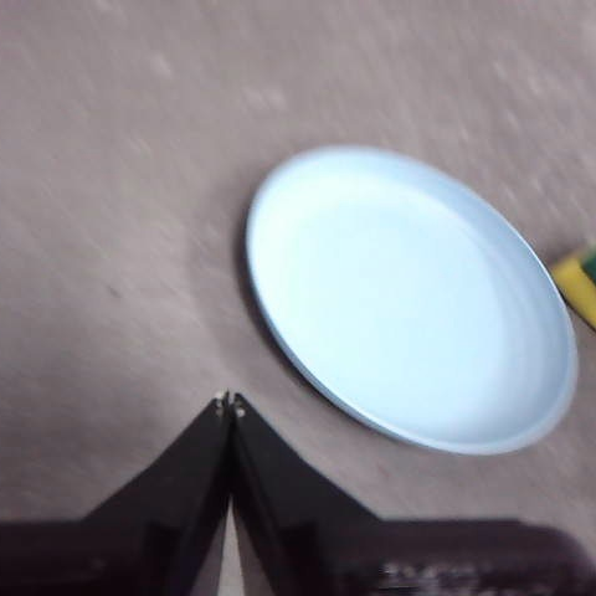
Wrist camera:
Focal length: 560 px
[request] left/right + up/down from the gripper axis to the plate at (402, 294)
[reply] right: 101 millimetres, down: 43 millimetres
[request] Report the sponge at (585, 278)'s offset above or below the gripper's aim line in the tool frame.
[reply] down: 50 millimetres
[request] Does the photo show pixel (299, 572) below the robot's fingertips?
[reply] yes
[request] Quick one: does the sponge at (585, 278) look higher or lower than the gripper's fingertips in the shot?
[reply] higher
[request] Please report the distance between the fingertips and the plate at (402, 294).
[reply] about 235 millimetres
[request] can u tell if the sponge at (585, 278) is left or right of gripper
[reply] right
